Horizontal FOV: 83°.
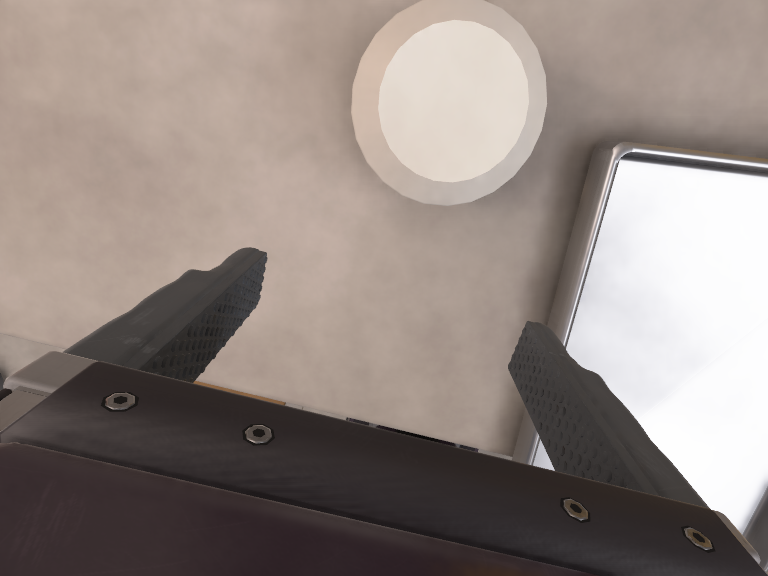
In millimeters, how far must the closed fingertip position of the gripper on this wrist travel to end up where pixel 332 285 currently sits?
195

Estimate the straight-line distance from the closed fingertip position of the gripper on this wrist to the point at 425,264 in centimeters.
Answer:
18.5

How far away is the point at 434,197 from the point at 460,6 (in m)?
0.087

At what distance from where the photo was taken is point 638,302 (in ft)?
1.191

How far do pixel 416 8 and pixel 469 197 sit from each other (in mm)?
92

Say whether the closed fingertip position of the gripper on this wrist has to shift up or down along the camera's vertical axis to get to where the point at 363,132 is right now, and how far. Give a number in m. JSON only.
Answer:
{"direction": "up", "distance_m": 0.089}

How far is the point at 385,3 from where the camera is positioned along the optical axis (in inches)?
11.95

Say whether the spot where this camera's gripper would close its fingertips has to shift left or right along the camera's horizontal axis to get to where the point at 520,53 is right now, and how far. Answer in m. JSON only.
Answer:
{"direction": "right", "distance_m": 0.059}

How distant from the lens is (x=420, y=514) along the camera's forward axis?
6.0cm

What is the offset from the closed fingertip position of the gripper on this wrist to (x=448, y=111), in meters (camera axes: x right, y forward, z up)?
(0.027, 0.020, 0.093)

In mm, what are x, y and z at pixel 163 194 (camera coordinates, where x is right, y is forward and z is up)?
(-178, 352, 75)

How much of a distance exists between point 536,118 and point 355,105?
90mm

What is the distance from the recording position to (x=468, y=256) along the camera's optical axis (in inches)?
14.26

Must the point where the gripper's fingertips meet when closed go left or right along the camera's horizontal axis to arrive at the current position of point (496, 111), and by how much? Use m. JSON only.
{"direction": "right", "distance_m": 0.049}

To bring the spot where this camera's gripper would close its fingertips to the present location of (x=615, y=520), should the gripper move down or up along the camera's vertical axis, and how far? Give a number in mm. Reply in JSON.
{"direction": "down", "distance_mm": 26}

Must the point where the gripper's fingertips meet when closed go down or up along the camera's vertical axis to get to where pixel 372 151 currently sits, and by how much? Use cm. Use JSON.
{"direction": "up", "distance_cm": 8.0}

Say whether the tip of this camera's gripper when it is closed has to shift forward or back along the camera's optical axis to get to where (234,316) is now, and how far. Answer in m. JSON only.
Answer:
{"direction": "back", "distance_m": 0.032}

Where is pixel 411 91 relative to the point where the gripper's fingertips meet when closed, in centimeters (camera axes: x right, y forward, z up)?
(0.9, 1.7, 10.1)

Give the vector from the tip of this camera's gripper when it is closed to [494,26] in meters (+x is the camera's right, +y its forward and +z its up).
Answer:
(0.046, 0.010, 0.127)

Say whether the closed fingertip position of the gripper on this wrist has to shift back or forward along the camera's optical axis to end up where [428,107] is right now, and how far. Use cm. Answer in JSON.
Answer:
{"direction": "forward", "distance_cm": 1.9}
